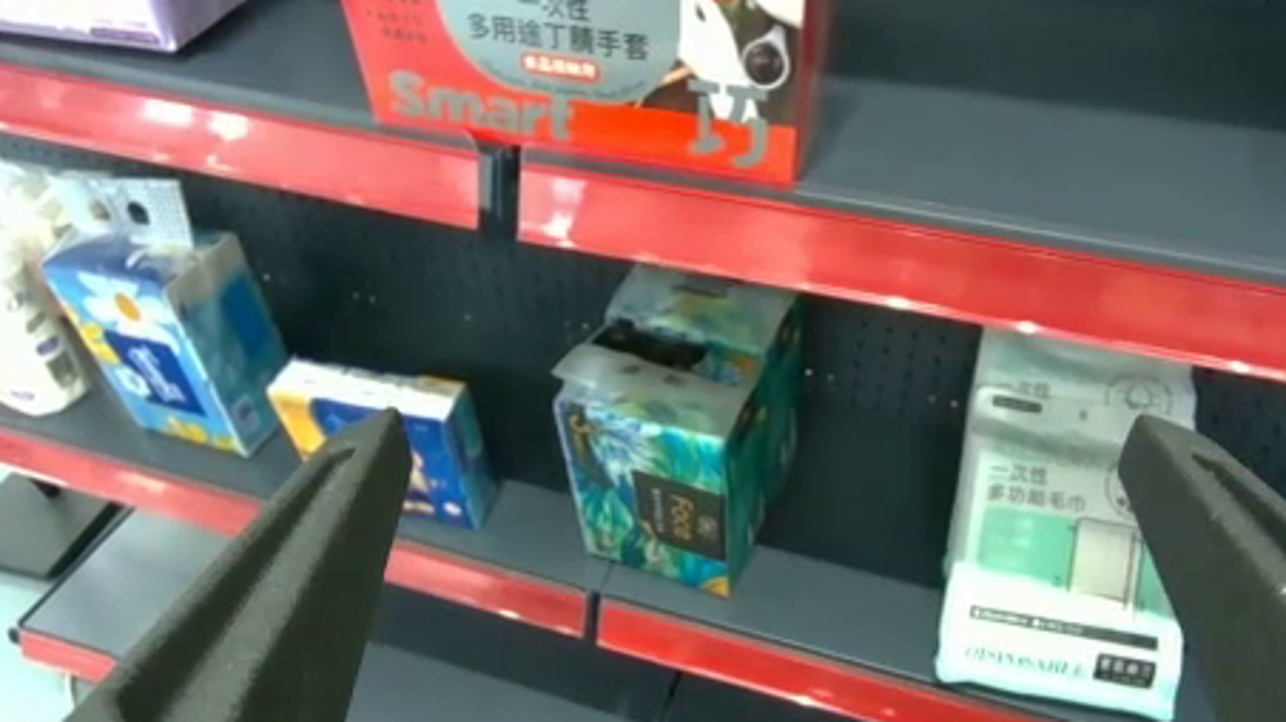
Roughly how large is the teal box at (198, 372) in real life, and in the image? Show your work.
Physical size ≈ 18.6 cm
Edges: (134, 243), (239, 452)
Apparent size = √((239 − 134)² + (452 − 243)²) = 234 px
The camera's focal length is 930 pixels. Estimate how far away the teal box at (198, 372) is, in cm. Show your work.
Depth = focal length × physical size / apparent size = 930 × 18.6 / 234 = 73.9 cm
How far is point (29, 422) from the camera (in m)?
0.873
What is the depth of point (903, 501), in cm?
80.4
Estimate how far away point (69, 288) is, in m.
0.750
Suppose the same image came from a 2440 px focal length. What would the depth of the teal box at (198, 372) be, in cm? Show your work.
Depth = focal length × physical size / apparent size = 2440 × 18.6 / 234 = 193.9 cm
